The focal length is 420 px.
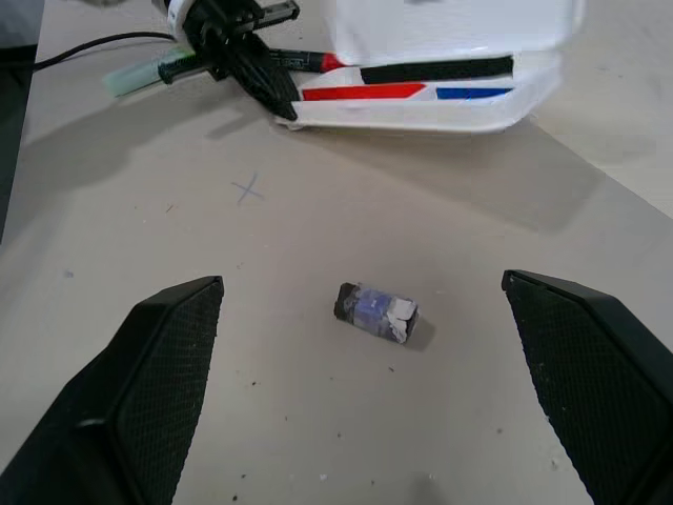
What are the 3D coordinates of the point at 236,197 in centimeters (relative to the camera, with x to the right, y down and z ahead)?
(-6.1, -3.6, 27.1)

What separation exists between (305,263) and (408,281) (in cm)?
5.8

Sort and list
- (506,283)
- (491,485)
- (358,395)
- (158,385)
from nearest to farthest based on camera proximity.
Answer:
(158,385) < (506,283) < (491,485) < (358,395)

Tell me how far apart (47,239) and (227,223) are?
11.1cm

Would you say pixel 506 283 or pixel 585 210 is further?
pixel 585 210

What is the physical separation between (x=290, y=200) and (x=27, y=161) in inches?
8.13

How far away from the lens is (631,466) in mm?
61

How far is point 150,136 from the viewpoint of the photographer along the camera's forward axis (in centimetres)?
32.1

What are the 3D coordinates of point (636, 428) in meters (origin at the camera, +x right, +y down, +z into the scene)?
(0.046, 0.026, 0.061)

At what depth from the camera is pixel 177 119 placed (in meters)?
0.337

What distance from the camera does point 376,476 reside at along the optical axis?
0.162 metres

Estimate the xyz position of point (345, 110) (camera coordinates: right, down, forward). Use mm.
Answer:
(11, -97, 284)

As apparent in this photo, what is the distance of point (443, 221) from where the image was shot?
10.12 inches

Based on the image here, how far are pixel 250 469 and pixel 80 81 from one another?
1.286 ft

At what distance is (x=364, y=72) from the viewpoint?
1.137 ft

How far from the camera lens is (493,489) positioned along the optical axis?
157 mm

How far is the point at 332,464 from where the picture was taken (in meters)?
0.165

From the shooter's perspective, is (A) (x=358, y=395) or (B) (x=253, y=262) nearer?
(A) (x=358, y=395)

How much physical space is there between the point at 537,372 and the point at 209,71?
322 millimetres

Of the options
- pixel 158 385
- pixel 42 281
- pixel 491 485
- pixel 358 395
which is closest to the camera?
pixel 158 385

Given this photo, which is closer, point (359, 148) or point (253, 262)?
point (253, 262)

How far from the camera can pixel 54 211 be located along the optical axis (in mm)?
268

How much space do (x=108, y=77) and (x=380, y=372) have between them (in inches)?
14.02
